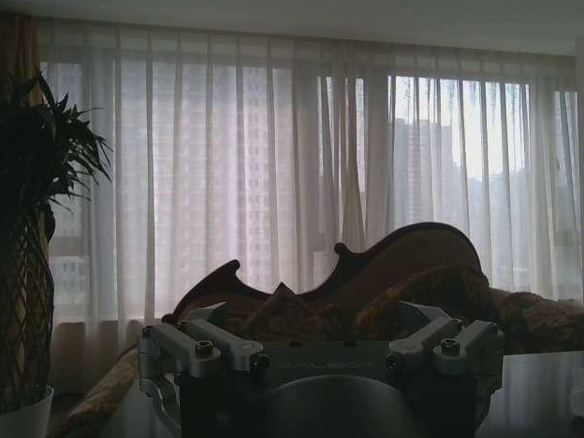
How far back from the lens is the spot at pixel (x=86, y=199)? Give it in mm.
2296 millimetres.
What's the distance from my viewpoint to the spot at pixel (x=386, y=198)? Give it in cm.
262 centimetres.
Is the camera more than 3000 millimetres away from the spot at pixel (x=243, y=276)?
No.
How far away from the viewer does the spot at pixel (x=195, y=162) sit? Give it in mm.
2410 millimetres.
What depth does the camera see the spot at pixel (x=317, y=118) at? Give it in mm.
2544 millimetres.
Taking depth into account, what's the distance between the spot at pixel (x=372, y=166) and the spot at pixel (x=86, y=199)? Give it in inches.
75 inches.
